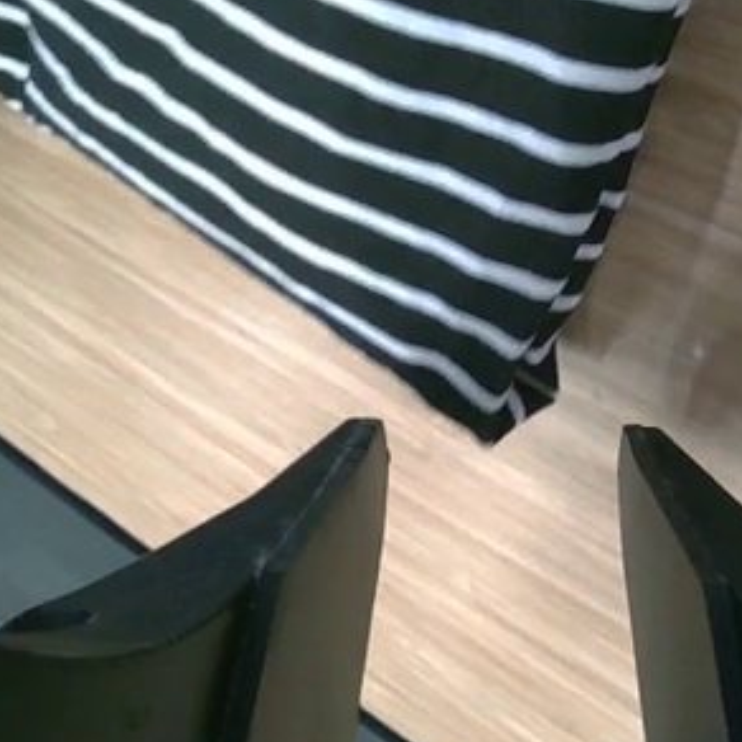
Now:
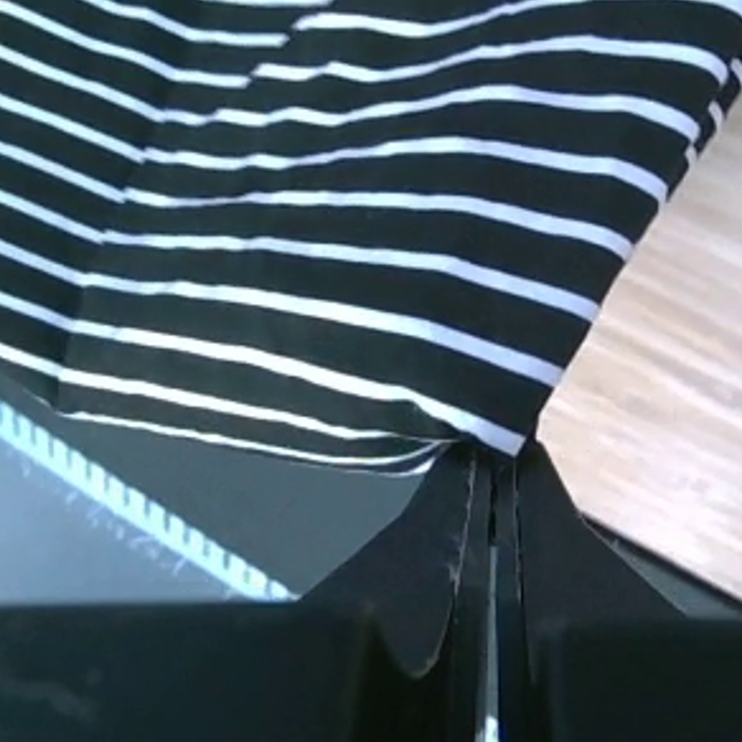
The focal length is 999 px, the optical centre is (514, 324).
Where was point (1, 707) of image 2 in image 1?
on the gripper
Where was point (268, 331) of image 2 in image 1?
moved
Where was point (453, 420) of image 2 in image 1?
moved
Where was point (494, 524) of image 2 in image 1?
on the gripper
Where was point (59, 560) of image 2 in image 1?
out of view
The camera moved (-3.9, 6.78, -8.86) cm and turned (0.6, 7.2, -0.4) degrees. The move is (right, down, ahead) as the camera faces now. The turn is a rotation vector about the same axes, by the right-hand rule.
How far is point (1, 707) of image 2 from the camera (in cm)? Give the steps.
Match in image 1: it moves with the camera, so can't triangulate
Estimated depth ≈ 3.2 cm
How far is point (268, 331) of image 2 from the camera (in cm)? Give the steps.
Match in image 1: it moved, so can't triangulate
Estimated depth ≈ 16.8 cm
